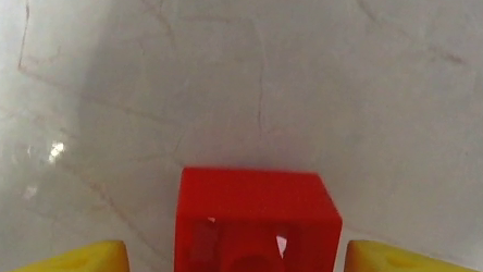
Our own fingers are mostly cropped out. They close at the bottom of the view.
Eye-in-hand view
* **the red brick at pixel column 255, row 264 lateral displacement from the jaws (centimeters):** right 0.4
